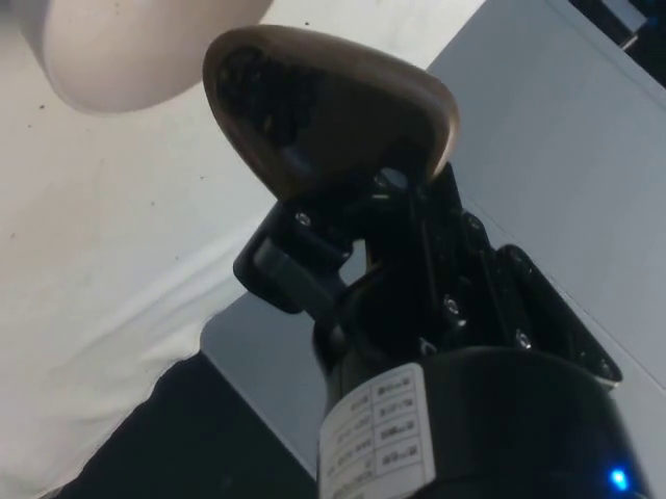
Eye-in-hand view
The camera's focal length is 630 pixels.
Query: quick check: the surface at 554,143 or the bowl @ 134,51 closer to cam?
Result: The bowl @ 134,51.
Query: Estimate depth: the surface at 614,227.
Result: Roughly 1.22 metres.
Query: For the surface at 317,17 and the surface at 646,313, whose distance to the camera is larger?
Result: The surface at 646,313.
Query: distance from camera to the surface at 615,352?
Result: Roughly 1.26 metres.
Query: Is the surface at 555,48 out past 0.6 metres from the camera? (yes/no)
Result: Yes.
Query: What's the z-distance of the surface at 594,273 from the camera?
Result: Roughly 1.25 metres.
